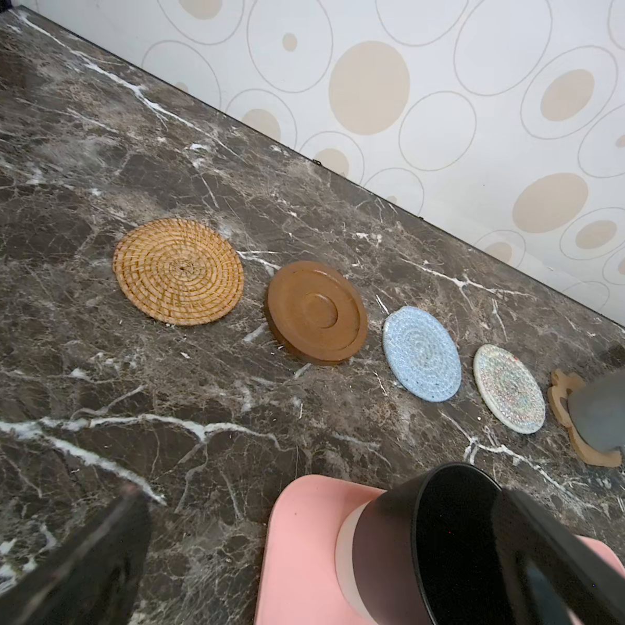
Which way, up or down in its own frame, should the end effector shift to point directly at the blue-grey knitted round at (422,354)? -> down
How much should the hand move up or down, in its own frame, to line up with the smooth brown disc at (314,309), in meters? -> down by 0.067 meters
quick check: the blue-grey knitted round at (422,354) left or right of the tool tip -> right
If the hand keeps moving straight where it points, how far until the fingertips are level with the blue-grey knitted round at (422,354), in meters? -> roughly 0.265 meters
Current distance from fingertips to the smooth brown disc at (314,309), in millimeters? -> roughly 264 millimeters
